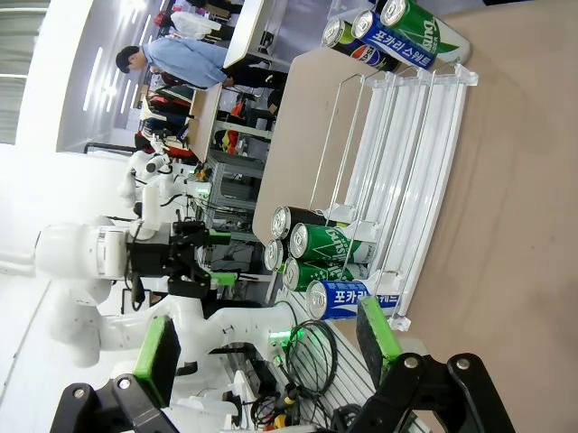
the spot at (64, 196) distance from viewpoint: 357.5 cm.
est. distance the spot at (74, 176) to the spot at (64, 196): 30.0 cm.
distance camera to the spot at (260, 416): 104.1 cm.
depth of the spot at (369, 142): 57.2 cm.
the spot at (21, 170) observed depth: 319.6 cm.
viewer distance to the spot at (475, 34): 36.8 cm.
